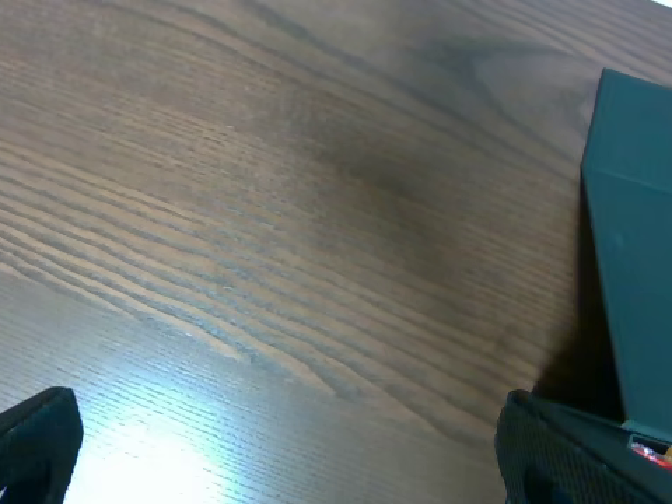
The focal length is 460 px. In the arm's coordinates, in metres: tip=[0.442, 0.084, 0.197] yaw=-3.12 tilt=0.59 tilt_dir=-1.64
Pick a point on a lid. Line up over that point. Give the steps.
Lid: at (655, 158)
Spot straight below the gripper: (264, 346)
Error right in the image ~ 0.281 m
Error up in the image ~ 0.134 m
Image right, in the arm's axes = (cos(yaw), sin(yaw)) = (cos(-3.12), sin(-3.12)) = (-1.000, -0.022)
Image up, in the arm's axes = (-sin(yaw), cos(yaw)) = (0.022, -1.000)
Move = error right * image right + error up * image up = 0.281 * (-1.000, -0.022) + 0.134 * (0.022, -1.000) = (-0.278, -0.140) m
Goal = tip + move = (0.442, 0.084) + (-0.278, -0.140) = (0.164, -0.056) m
Length of the move = sqrt((-0.278)**2 + (-0.140)**2) = 0.311 m
Already lined up (within 0.02 m)? 0.311 >= 0.02, so no
